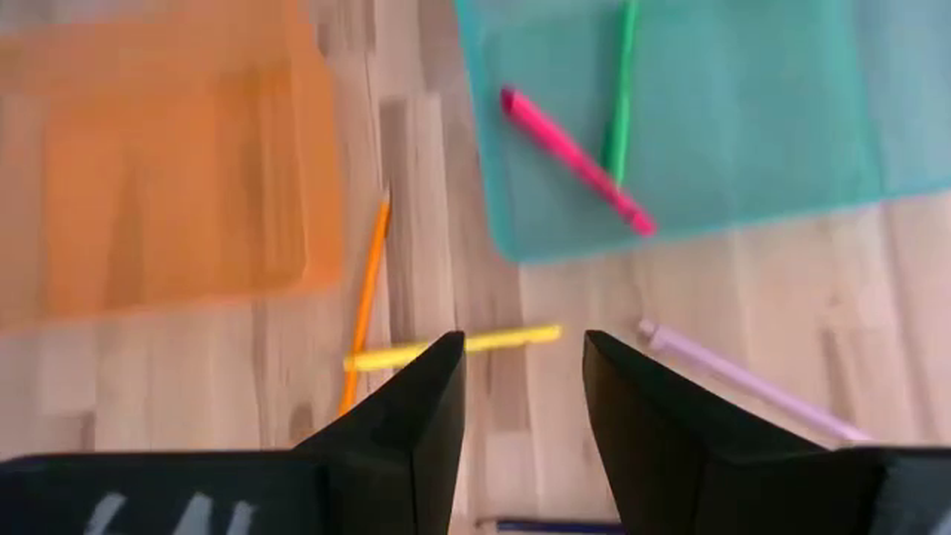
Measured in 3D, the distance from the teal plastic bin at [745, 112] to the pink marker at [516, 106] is 0.149 m.
